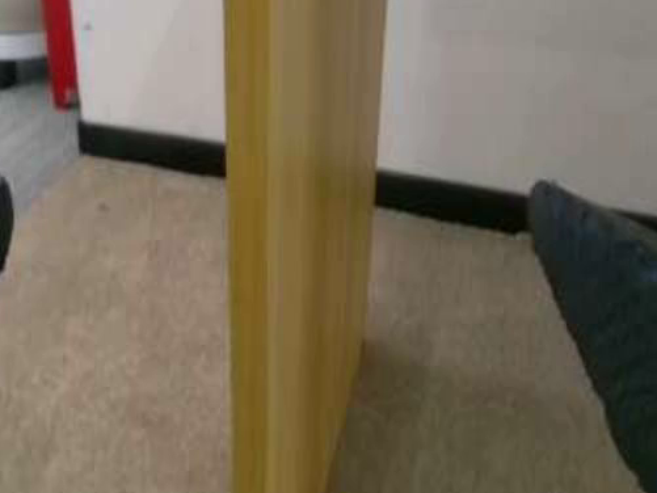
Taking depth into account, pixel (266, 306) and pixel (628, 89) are 729 mm apart.
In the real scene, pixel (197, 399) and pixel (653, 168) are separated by 666 mm, point to point.
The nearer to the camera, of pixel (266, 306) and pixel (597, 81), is pixel (266, 306).
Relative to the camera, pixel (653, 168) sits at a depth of 943 mm.
